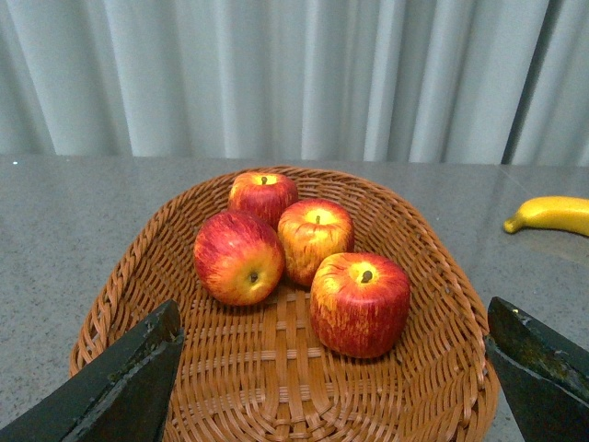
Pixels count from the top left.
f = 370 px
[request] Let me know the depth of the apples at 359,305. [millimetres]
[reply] 229 millimetres
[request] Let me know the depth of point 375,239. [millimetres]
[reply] 360 millimetres
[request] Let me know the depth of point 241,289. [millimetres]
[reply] 276 millimetres
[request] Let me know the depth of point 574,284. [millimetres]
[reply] 351 millimetres
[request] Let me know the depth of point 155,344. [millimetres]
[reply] 82 millimetres
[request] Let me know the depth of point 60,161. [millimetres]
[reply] 641 millimetres
